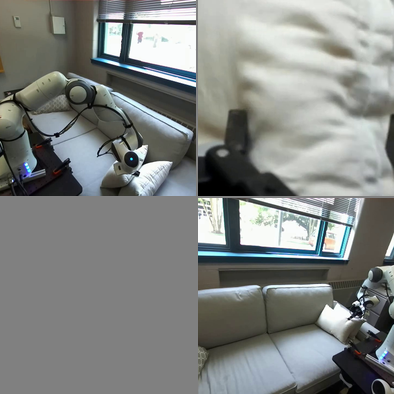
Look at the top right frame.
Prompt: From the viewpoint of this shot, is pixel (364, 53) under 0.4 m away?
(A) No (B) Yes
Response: (B) Yes

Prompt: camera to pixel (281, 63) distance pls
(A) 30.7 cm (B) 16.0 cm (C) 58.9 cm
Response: (B) 16.0 cm

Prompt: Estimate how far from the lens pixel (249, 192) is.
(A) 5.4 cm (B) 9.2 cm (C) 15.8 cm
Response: (B) 9.2 cm

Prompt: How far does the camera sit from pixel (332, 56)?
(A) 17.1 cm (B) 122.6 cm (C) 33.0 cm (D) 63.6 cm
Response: (A) 17.1 cm

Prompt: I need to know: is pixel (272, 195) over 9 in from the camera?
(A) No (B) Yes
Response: (A) No

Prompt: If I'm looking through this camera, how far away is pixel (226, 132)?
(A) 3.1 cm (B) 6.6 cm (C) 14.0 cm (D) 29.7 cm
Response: (C) 14.0 cm

